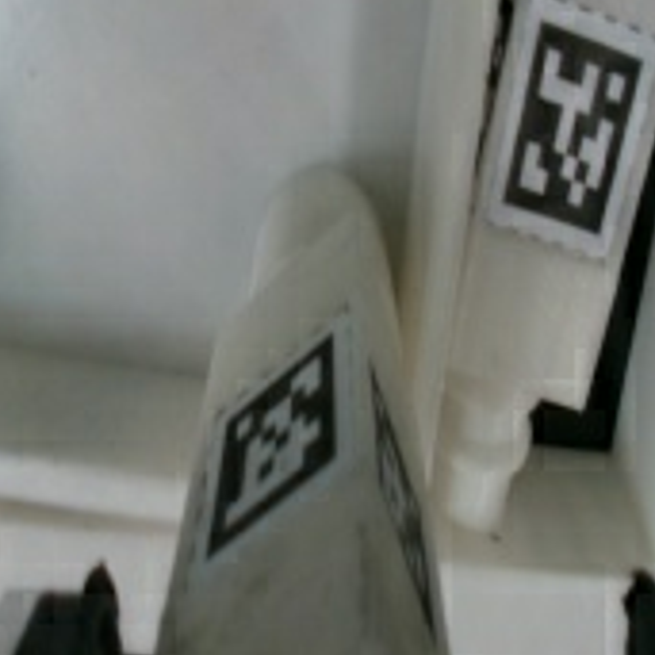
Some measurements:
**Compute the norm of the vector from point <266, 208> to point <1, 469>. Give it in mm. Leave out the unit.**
67

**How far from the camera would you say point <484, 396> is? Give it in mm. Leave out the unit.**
133

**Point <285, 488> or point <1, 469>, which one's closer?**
point <285, 488>

